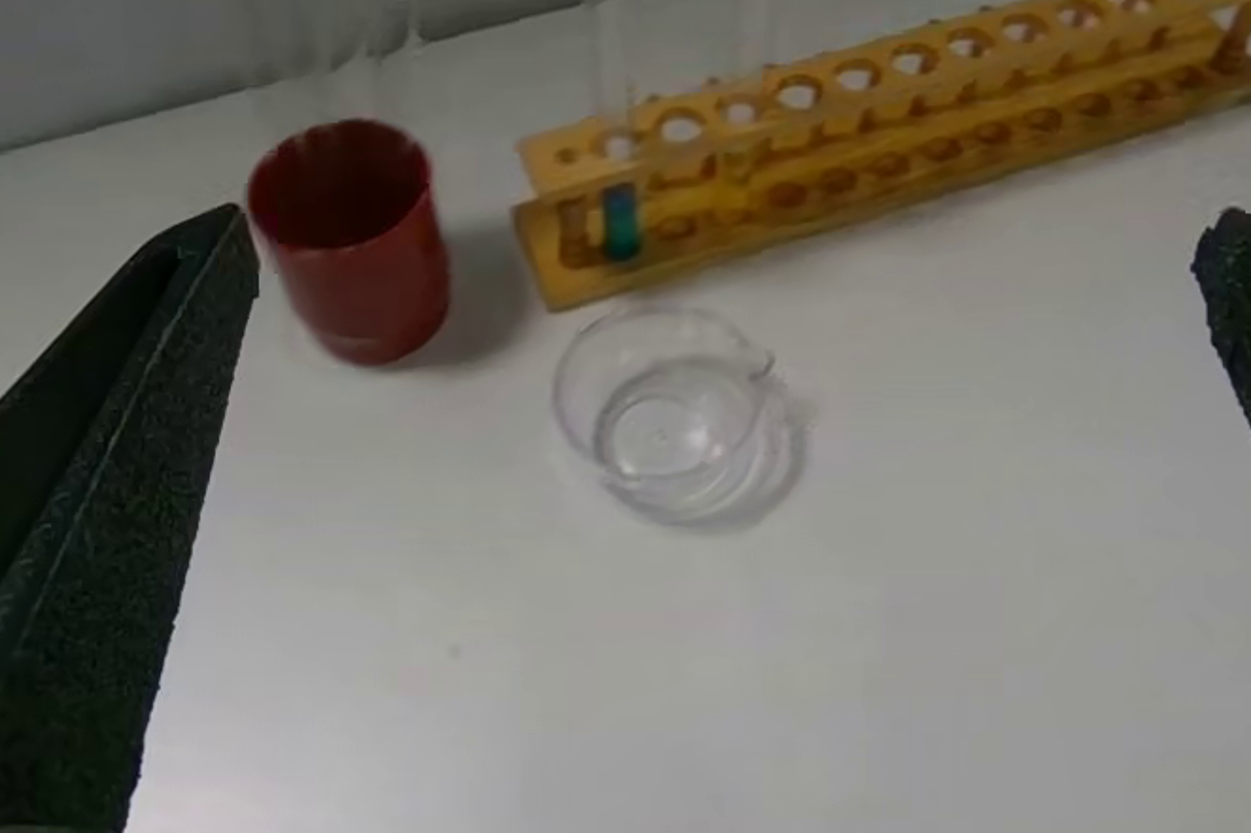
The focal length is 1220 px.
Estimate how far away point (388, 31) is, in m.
0.715
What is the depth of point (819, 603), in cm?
48.7
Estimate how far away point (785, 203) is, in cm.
60.5
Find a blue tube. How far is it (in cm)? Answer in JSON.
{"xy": [618, 218], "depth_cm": 57.5}
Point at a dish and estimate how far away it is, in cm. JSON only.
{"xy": [673, 410], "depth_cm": 54.4}
